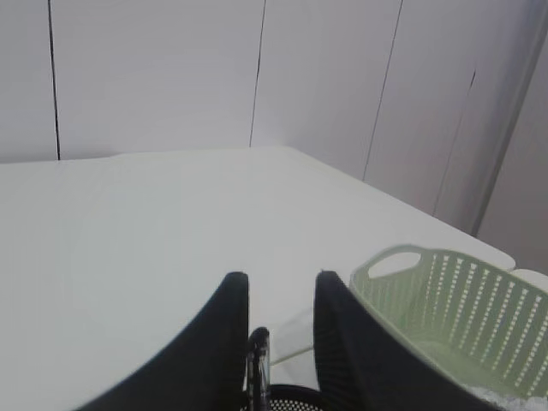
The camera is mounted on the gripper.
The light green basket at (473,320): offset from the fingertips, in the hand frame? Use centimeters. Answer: Right 17.7 cm, down 17.6 cm, forward 21.9 cm
